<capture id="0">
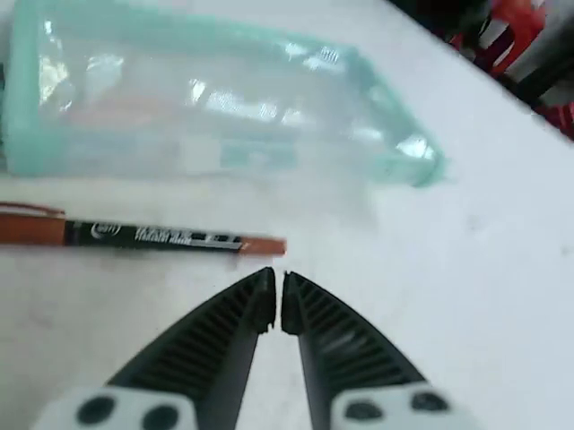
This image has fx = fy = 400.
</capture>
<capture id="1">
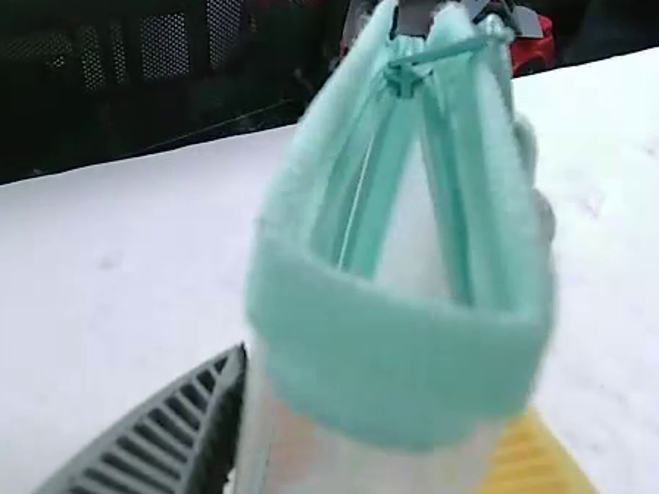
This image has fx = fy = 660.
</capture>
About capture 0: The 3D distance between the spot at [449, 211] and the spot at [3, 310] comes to 12.3 inches.
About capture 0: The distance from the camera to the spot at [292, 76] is 12.5 inches.
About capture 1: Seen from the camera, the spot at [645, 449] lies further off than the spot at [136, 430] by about 8.2 inches.
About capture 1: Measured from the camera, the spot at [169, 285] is 14.5 inches away.
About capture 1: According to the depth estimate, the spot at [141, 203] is 16.8 inches from the camera.
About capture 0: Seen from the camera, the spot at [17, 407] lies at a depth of 6.2 inches.
